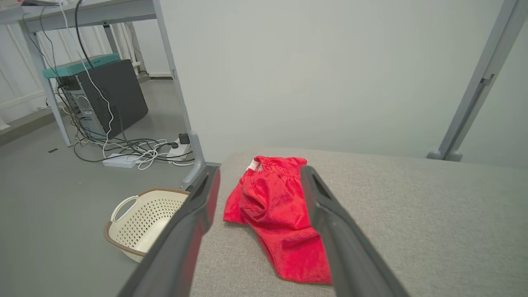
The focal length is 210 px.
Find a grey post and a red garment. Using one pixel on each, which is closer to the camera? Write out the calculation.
Grey post: pixel (484, 73), depth: about 56.1 cm
Red garment: pixel (266, 205), depth: about 26.6 cm
Depths: 26.6 < 56.1
Answer: red garment
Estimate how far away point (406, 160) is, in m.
0.48
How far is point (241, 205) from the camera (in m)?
0.29
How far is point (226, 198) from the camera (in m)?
0.39
